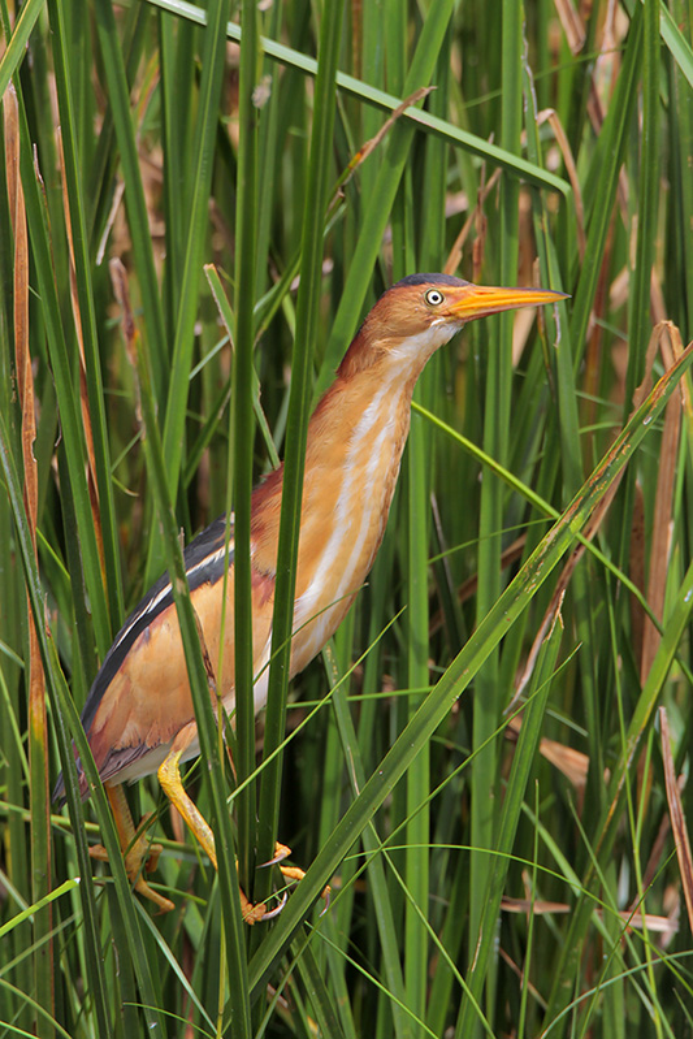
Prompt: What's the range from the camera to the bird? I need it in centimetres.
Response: Its depth is about 58.0 cm.

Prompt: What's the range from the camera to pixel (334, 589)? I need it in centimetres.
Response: Its depth is about 58.0 cm.

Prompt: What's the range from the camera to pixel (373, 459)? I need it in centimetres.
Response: Its depth is about 57.7 cm.

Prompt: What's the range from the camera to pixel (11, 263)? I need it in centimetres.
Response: Its depth is about 50.4 cm.

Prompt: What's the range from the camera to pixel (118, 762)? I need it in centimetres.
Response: Its depth is about 59.5 cm.

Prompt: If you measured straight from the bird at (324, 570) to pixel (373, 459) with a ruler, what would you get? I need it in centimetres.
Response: Approximately 4.6 cm.

